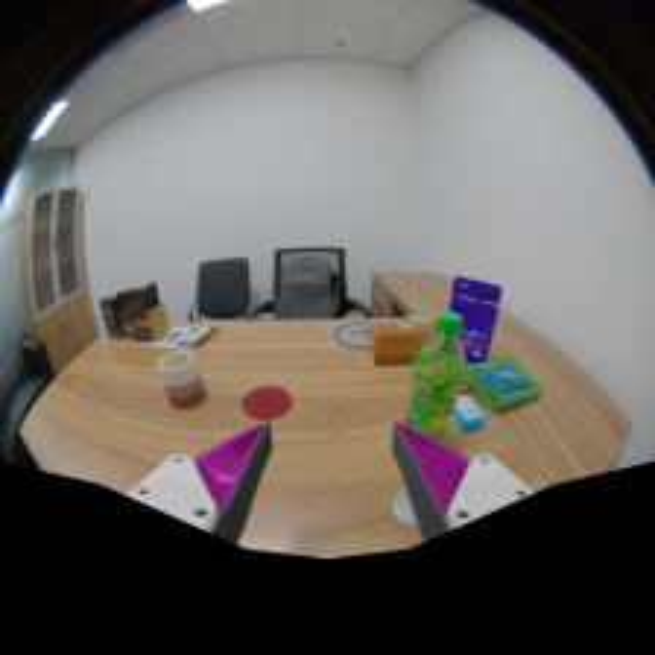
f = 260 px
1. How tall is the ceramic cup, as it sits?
I'd say 3.2 inches.
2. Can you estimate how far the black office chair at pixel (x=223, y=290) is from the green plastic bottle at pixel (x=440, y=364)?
About 60.1 inches.
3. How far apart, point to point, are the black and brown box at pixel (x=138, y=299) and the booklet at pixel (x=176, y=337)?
Estimated: 6.5 inches.
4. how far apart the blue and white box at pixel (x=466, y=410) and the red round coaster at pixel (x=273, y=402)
roughly 12.8 inches
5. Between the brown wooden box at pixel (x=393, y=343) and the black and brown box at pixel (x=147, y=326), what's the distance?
Roughly 26.1 inches.
